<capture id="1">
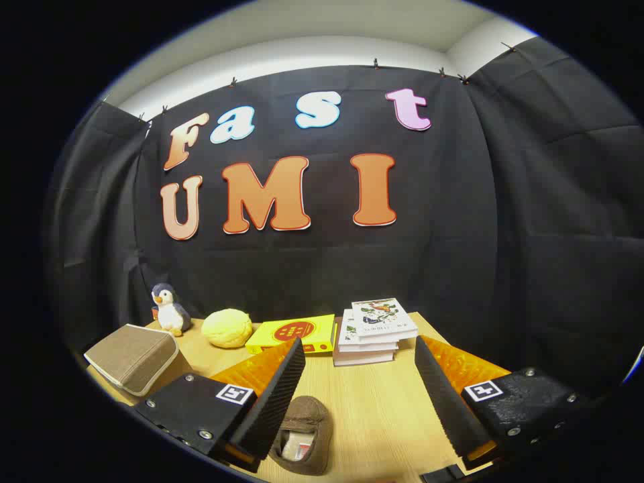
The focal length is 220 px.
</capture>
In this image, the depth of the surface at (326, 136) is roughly 784 millimeters.
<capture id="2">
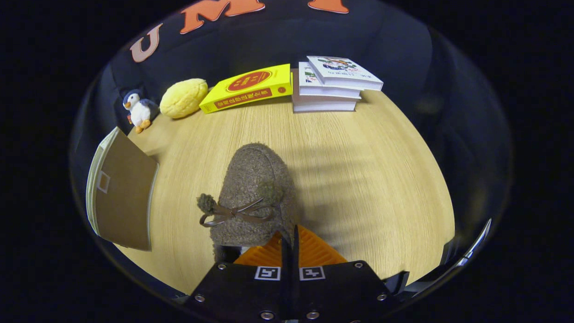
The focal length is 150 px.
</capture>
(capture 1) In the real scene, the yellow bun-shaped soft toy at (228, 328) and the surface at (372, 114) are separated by 1033 millimeters, point to point.
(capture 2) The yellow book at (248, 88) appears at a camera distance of 335 millimeters.
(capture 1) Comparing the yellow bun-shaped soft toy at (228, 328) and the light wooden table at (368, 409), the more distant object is the yellow bun-shaped soft toy.
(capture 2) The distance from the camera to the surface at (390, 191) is 208 millimeters.
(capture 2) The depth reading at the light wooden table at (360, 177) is 232 millimeters.
